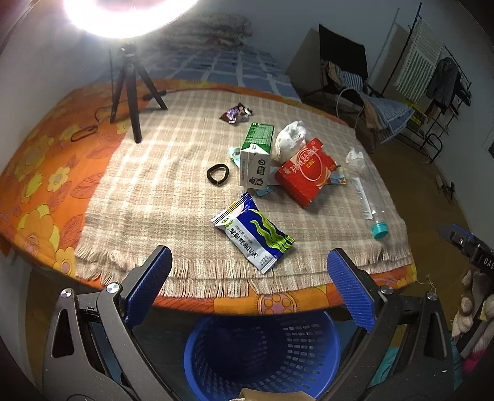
In this frame rotated by 180 degrees, is the snack packet at (261, 242) to the left or right of the bottle at (373, 208)?
right
First claim: the snack packet at (261, 242) is closer to the camera than the bottle at (373, 208). Second claim: the bottle at (373, 208) is closer to the camera than the snack packet at (261, 242). Which should be accepted, the second claim or the first claim?
the first claim
